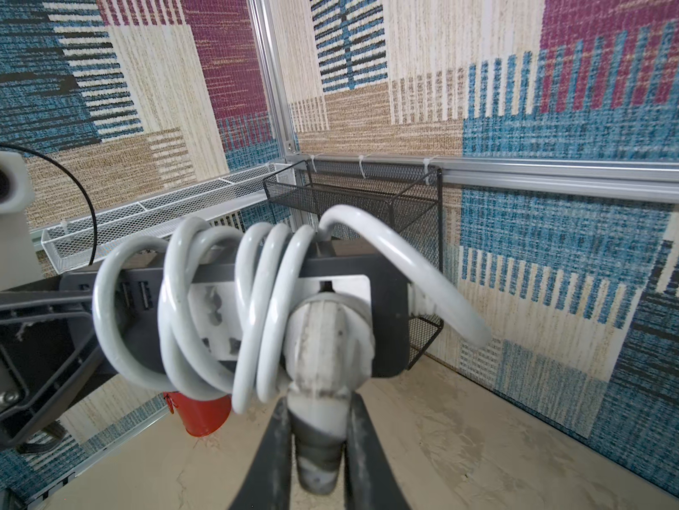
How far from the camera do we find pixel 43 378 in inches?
5.12

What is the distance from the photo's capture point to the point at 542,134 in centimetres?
36.4

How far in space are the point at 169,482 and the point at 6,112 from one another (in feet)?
1.964

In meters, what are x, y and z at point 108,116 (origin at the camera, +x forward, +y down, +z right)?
(0.464, -0.224, -0.402)

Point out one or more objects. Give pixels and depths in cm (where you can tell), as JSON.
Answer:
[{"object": "white plug", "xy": [324, 335]}, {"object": "strip", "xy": [384, 282], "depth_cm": 11.0}]

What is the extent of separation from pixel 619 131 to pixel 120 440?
0.943 meters

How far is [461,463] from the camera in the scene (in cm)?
45.5

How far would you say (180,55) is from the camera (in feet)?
1.698

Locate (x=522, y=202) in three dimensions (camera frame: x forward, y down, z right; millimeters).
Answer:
(415, -67, 249)

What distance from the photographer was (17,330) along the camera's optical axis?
0.125m

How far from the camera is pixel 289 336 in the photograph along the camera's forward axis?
0.097 metres

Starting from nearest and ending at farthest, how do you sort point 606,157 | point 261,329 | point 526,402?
point 261,329, point 606,157, point 526,402

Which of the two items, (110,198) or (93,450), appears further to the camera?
(93,450)

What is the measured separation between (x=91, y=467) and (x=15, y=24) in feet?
2.267

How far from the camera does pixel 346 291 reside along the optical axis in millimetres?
110

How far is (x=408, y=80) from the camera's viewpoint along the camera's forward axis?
444 millimetres

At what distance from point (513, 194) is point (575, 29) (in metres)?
0.173

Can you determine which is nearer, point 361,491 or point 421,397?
point 361,491
